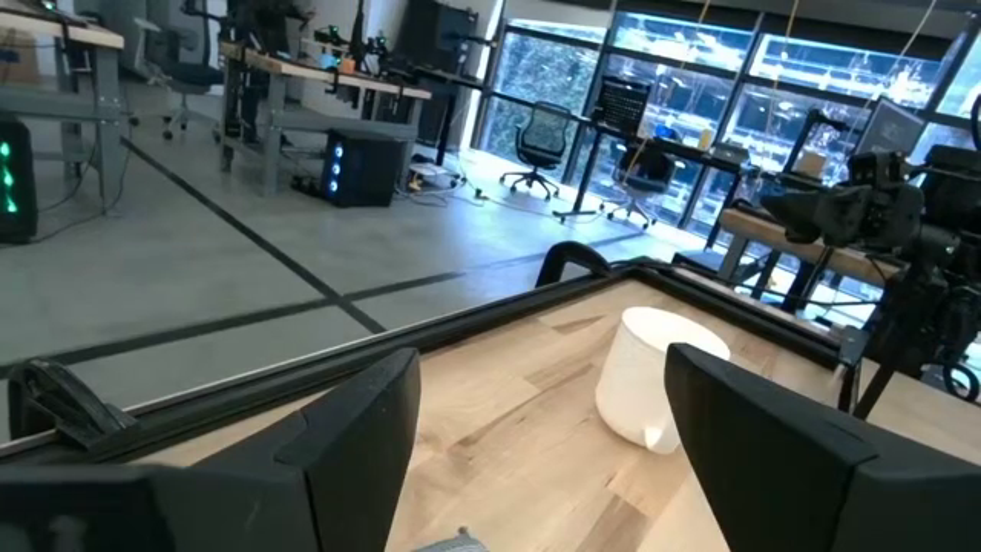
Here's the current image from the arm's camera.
Measured sideways from the fingers, the position of the small white handled mug seen at [632, 397] is nine centimetres right.
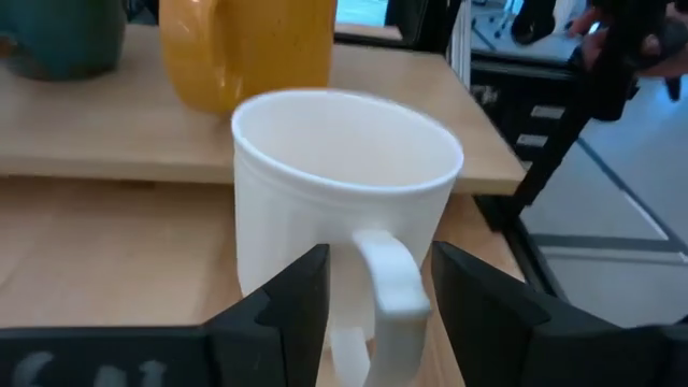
Measured sideways from the fingers, the position of the white mug seen at [349, 161] is one centimetre left.
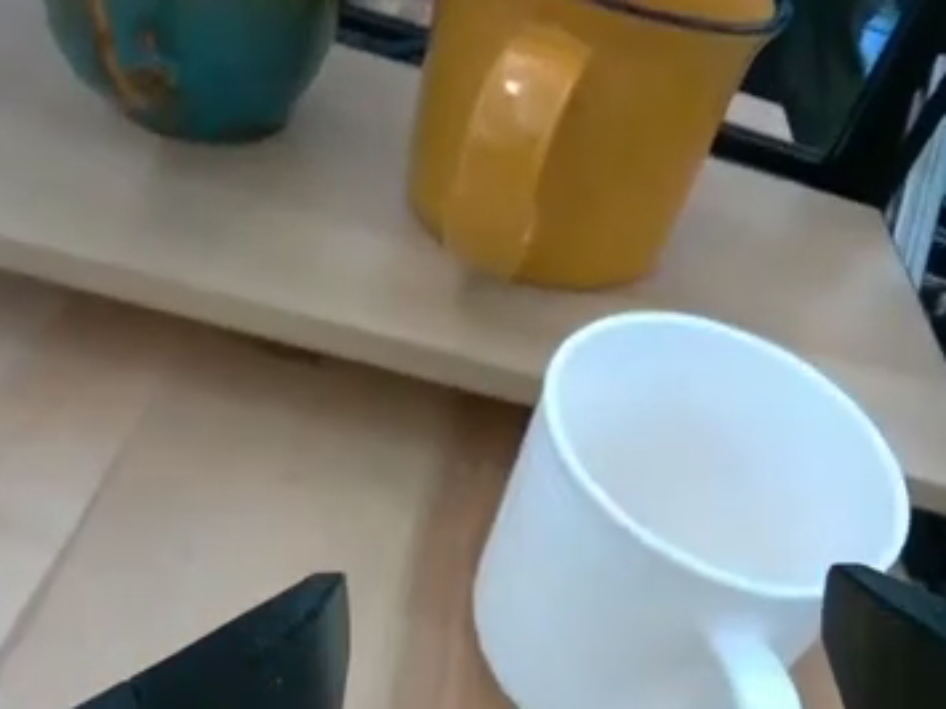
Measured sideways from the fingers, the position of the white mug seen at [704, 483] is four centimetres right.
